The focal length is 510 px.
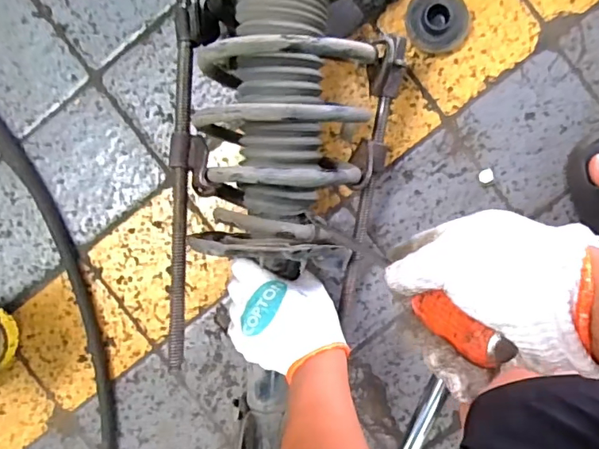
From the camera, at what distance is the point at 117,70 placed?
0.652 meters

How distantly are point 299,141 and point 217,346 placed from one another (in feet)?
0.953

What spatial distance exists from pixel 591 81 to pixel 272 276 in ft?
1.428

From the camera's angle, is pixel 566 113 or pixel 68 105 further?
pixel 68 105

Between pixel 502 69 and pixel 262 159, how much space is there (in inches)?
12.16

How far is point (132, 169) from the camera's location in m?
0.652

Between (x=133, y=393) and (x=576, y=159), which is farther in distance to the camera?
(x=133, y=393)

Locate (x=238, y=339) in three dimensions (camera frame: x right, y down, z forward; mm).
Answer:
(-63, 124, 543)

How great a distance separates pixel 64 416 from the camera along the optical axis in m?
0.690

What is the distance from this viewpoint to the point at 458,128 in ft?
1.968

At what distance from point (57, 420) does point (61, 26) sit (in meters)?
0.505

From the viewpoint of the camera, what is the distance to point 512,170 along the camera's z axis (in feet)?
1.938

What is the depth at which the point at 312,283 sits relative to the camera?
553mm

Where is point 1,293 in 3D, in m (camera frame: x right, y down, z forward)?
(-0.378, 0.091, 0.683)

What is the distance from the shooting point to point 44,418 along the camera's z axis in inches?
27.37

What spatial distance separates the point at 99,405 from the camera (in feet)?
2.217

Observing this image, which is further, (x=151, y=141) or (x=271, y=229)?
(x=151, y=141)

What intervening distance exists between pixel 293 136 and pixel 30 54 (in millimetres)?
367

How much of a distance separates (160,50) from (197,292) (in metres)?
0.301

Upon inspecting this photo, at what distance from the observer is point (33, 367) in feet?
2.243

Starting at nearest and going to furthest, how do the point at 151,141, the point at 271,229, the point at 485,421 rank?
the point at 485,421, the point at 271,229, the point at 151,141

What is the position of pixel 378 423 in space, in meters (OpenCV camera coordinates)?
(0.103, 0.255, 0.627)

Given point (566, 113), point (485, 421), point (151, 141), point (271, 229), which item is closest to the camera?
point (485, 421)
